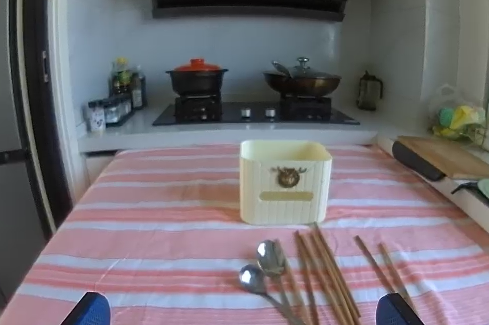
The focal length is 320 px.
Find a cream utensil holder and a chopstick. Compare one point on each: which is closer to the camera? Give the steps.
Cream utensil holder: pixel (283, 177), depth ~ 53.4 cm
Chopstick: pixel (314, 264), depth ~ 46.7 cm
Comparison: 46.7 < 53.4
Closer to the camera: chopstick
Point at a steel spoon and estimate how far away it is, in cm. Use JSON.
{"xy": [251, 276], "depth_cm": 41.9}
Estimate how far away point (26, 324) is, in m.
0.330
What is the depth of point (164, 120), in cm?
110.9
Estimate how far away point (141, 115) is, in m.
1.230
